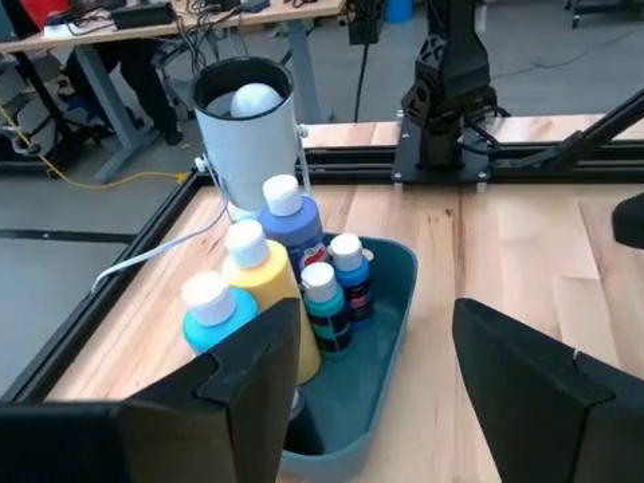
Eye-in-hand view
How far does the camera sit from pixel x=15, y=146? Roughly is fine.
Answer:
268 centimeters.
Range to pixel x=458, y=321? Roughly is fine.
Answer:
10 centimeters.
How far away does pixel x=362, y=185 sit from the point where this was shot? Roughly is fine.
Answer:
61 centimeters.
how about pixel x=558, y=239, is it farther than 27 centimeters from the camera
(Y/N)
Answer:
Y.
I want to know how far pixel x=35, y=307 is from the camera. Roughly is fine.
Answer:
188 centimeters.
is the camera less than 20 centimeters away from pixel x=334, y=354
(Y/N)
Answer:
N.
